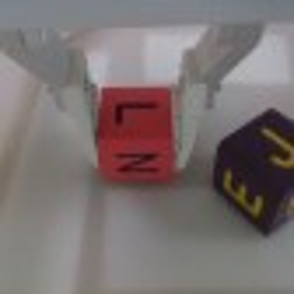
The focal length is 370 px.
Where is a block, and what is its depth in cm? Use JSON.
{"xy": [134, 141], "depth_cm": 16.1}
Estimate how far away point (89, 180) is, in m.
0.192
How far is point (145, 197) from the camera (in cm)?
18.6
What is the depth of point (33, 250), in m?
0.171
